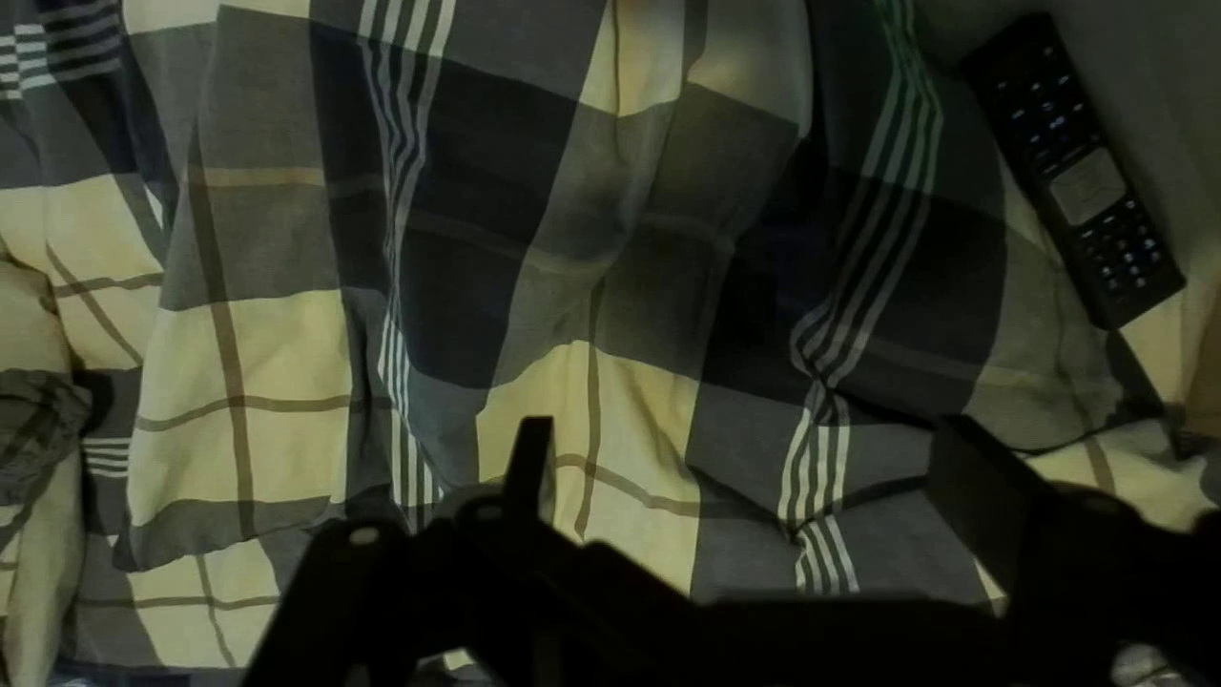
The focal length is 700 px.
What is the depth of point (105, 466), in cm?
58.5
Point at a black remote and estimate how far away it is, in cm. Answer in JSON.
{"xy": [1019, 70], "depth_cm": 37.0}
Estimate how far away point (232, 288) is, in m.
0.378
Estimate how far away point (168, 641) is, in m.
0.673
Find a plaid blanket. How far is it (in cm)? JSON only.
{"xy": [396, 222], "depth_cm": 32.6}
